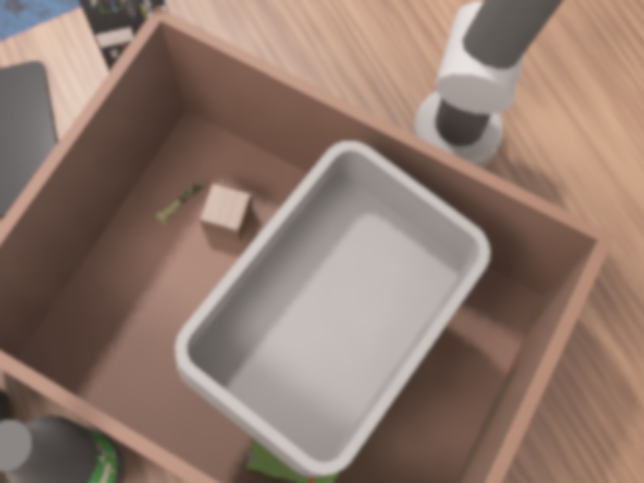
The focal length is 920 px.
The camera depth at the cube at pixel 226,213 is 32.2 in.
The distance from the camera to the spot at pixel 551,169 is 34.6 in.
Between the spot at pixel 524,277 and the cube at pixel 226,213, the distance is 10.7 in.
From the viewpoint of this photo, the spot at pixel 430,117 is 33.6 in away.
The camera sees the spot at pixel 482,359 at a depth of 32.3 in.
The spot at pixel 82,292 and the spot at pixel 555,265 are 16.4 in apart.
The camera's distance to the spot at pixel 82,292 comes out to 32.8 in.
